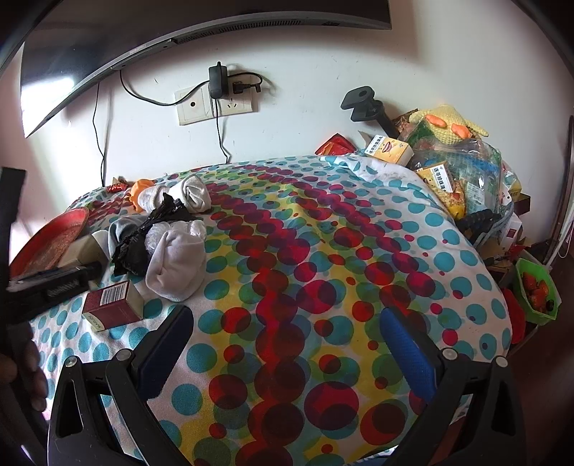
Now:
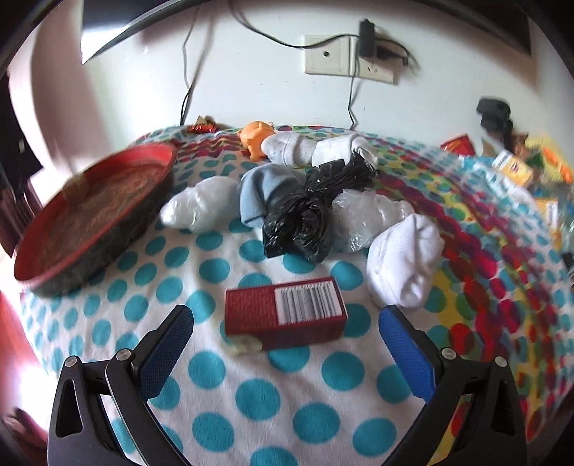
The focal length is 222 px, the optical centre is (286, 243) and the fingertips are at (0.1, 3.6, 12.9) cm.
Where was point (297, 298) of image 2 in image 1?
[110, 292]
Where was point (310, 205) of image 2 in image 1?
[131, 239]
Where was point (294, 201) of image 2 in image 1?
[125, 239]
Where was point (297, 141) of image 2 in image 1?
[157, 191]
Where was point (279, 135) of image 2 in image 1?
[147, 189]
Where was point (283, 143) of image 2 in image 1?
[149, 196]
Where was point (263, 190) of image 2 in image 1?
[116, 235]
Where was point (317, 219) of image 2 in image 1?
[127, 247]
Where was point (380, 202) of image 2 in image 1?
[173, 226]
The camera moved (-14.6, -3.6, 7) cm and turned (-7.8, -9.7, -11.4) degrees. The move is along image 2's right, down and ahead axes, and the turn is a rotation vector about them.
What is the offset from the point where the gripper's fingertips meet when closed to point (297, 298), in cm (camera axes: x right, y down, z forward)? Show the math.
Same point in image 1: (110, 292)
Lens distortion: too large to triangulate
Depth ≈ 11.4 cm
Right of the camera = (x − centre x) × depth ÷ focal length = (297 − 286) × 11.4 ÷ 222 = 0.6 cm
Down from the camera = (y − centre y) × depth ÷ focal length = (298 − 243) × 11.4 ÷ 222 = 2.8 cm
Offset = (right, down, depth) − fingertips = (0.6, 2.8, 11.4) − (0.1, 3.6, 12.9) = (0.5, -0.8, -1.5) cm
Would closing now pinch that exact spot? maybe
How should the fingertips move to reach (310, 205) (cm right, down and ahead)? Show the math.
Same point in image 1: (131, 239)
Lens distortion: too large to triangulate
Depth ≈ 15.0 cm
Right of the camera = (x − centre x) × depth ÷ focal length = (310 − 286) × 15.0 ÷ 222 = 1.6 cm
Down from the camera = (y − centre y) × depth ÷ focal length = (205 − 243) × 15.0 ÷ 222 = -2.6 cm
Offset = (right, down, depth) − fingertips = (1.6, -2.6, 15.0) − (0.1, 3.6, 12.9) = (1.5, -6.2, 2.1) cm
Would closing now pinch that exact spot? no
